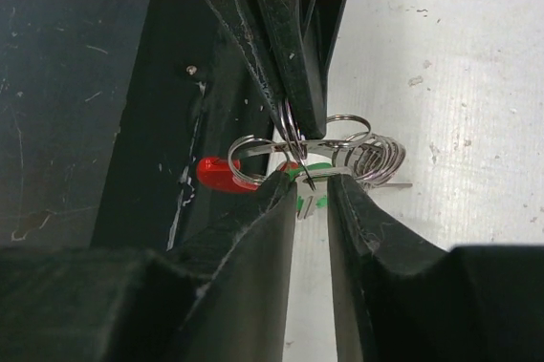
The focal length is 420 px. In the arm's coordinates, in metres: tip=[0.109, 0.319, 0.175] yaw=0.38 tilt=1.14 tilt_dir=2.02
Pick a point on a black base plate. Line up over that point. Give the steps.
Black base plate: pixel (156, 84)
Where the gripper would land: (346, 214)
Error right in the image ≈ -0.163 m
Error up in the image ≈ 0.114 m
Image right, in the arm's axes = (cos(yaw), sin(yaw)) = (cos(0.38), sin(0.38)) = (0.929, 0.371)
Image up, in the arm's axes = (-sin(yaw), cos(yaw)) = (-0.371, 0.929)
Move = error right · image right + error up · image up = -0.163 · (0.929, 0.371) + 0.114 · (-0.371, 0.929) = (-0.194, 0.045) m
New position = tip + move = (0.109, 0.319) + (-0.194, 0.045) = (-0.085, 0.364) m
Distance to move = √((-0.194)² + 0.045²) = 0.199 m
Lined up to begin with (within 0.02 m)? 0.199 ≥ 0.02, so no
